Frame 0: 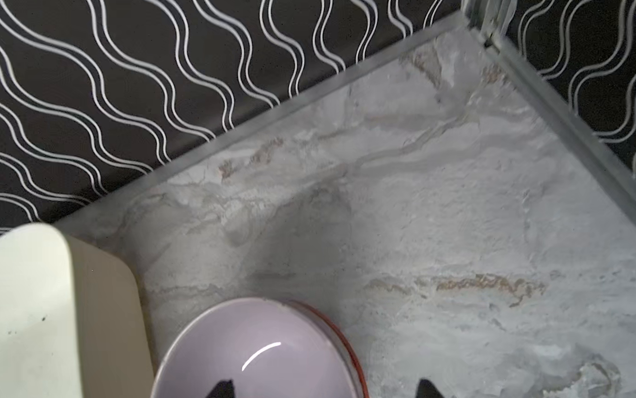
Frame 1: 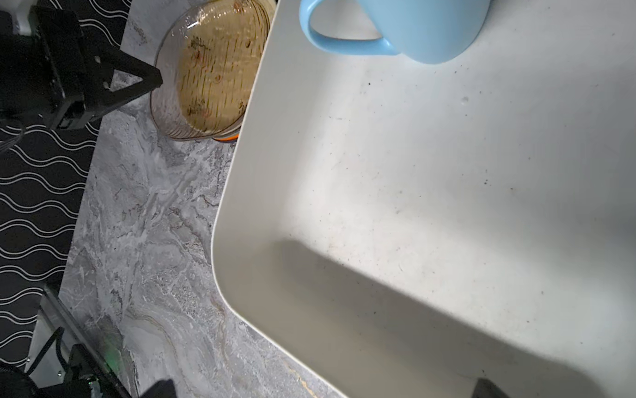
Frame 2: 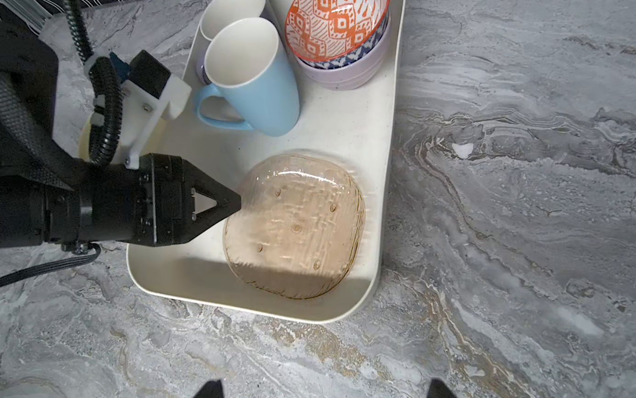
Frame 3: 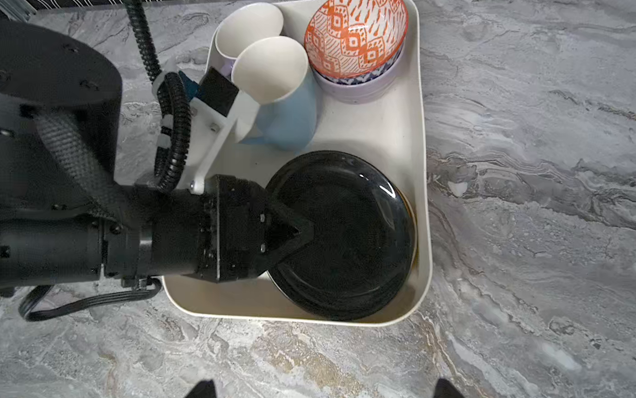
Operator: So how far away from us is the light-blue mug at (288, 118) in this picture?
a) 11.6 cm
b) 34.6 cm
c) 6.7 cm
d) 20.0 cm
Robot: b
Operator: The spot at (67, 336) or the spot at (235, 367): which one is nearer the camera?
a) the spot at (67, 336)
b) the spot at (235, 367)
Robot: b
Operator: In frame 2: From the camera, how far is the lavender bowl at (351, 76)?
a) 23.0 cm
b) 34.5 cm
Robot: b
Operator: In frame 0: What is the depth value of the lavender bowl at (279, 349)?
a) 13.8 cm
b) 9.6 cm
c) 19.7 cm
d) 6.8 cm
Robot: c
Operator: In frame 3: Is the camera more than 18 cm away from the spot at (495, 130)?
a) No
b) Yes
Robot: b
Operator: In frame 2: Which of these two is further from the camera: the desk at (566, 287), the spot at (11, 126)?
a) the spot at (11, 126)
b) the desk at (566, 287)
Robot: b
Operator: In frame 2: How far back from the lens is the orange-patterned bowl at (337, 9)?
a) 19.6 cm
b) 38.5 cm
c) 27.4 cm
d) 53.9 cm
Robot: b
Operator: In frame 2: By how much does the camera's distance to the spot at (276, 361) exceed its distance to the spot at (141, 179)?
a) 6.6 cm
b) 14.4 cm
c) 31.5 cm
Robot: a
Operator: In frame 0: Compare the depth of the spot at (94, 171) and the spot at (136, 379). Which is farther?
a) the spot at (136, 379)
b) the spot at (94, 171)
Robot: b
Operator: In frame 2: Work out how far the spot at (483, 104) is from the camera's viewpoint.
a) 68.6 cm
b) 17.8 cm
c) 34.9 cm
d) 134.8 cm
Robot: c
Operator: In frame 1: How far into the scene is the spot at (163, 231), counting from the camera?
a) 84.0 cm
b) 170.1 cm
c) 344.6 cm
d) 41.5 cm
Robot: d
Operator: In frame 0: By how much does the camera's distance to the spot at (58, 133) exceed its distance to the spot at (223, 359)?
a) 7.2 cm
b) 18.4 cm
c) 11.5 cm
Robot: c
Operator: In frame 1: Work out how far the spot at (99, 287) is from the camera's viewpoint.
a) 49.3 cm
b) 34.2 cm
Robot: a
